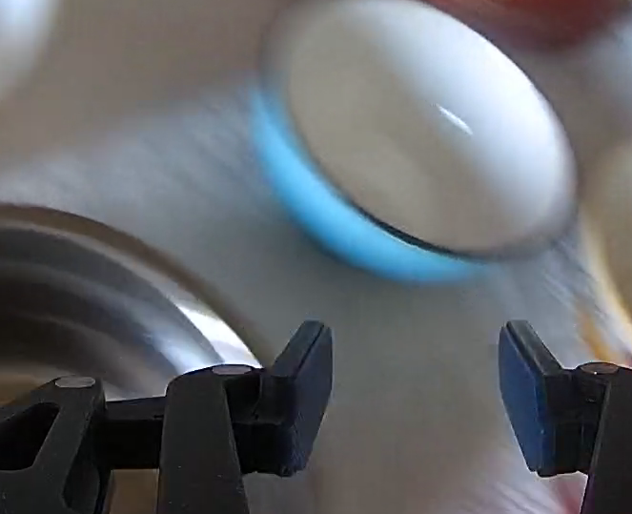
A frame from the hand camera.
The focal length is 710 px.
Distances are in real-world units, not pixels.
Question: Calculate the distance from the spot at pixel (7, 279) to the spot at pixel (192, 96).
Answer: About 15.3 cm, straight-line.

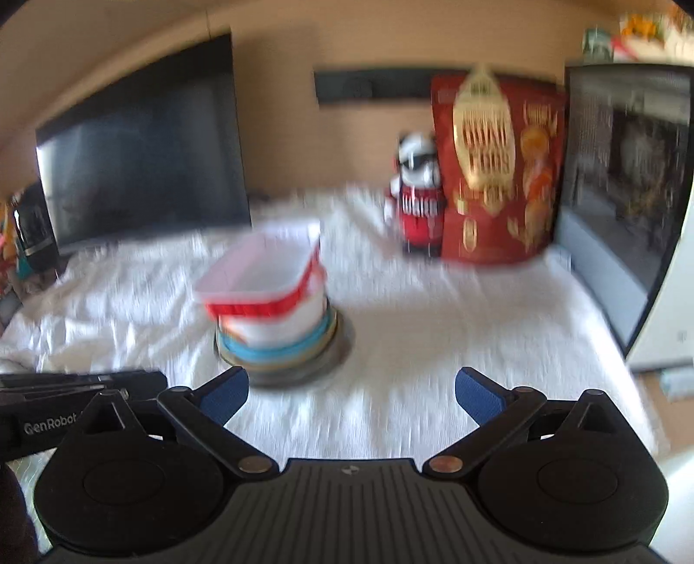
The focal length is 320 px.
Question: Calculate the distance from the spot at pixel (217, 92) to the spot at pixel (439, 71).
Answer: About 43.3 cm, straight-line.

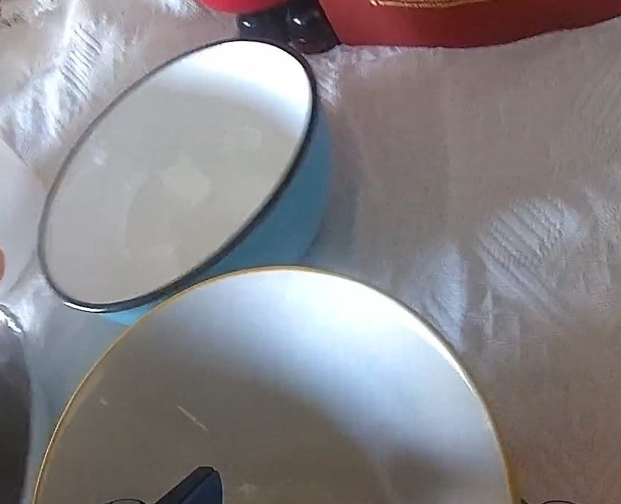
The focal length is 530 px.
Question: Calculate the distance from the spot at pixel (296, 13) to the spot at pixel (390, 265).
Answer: About 18.8 cm, straight-line.

